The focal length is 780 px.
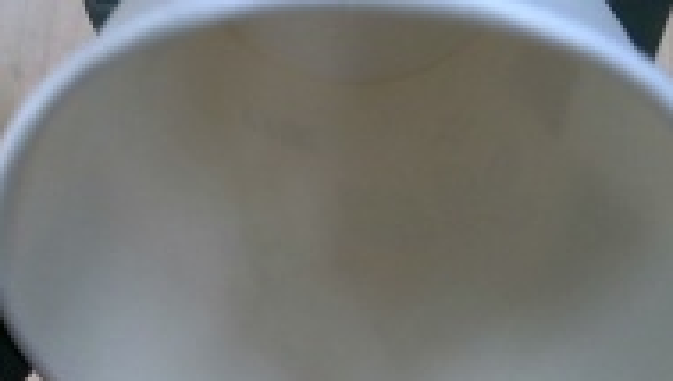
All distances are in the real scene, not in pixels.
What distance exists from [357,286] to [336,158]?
27 mm

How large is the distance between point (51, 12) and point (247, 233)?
11.5cm

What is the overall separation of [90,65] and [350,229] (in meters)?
0.058

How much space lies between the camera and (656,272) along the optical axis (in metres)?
0.081

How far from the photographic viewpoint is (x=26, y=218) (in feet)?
0.237

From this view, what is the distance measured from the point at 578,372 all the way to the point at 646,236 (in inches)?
0.66

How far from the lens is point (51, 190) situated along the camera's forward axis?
75 mm

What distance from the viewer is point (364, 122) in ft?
0.422

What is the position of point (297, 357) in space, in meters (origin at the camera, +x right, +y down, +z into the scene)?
(-0.005, 0.021, 0.097)

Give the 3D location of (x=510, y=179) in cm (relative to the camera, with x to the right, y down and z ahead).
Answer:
(2.1, -0.1, 10.0)

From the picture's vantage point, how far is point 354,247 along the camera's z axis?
10.8 cm

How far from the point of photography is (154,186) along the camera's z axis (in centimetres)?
9.6

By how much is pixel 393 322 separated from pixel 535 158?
2.7 centimetres

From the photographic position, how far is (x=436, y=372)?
9.5 centimetres

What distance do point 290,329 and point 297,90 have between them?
4.7cm

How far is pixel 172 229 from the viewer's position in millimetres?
96

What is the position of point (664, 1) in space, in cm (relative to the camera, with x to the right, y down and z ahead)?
(3.6, -2.1, 9.1)

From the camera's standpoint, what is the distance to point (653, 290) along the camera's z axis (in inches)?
3.21
